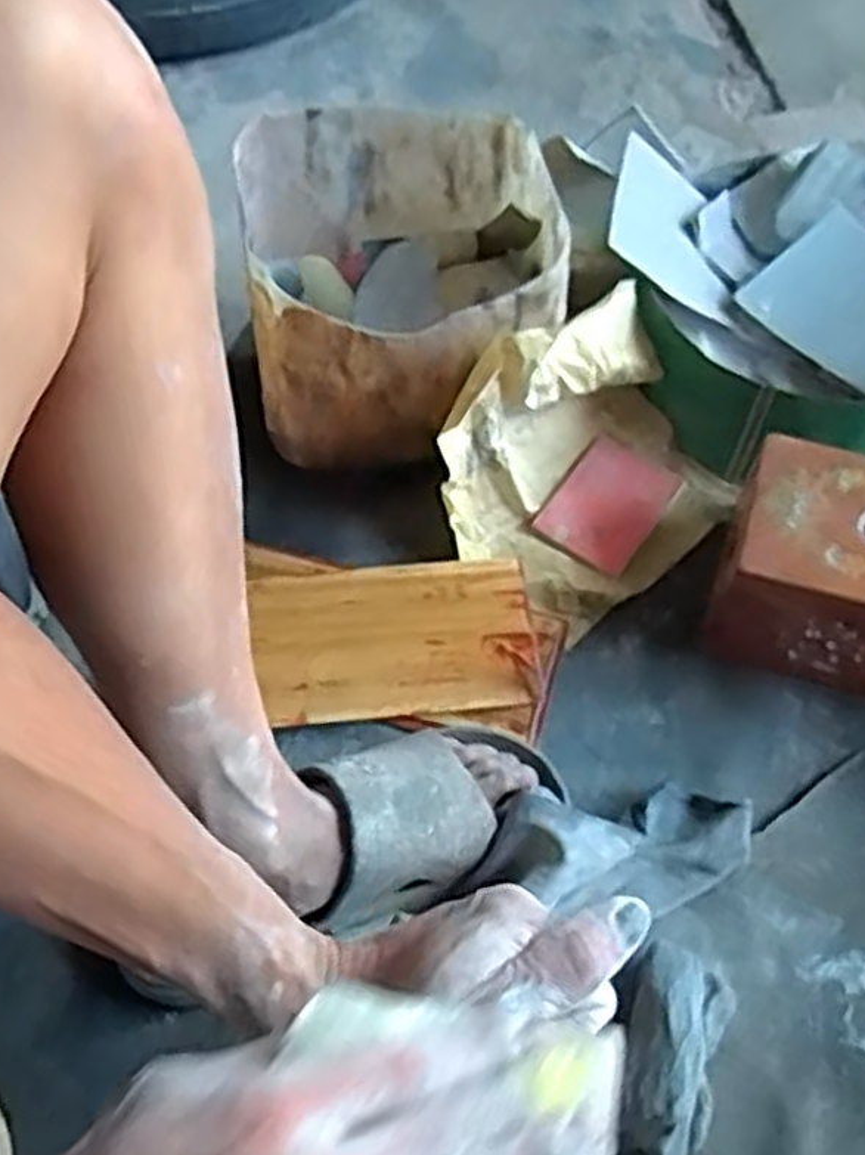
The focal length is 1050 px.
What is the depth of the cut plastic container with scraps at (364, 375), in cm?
76.4
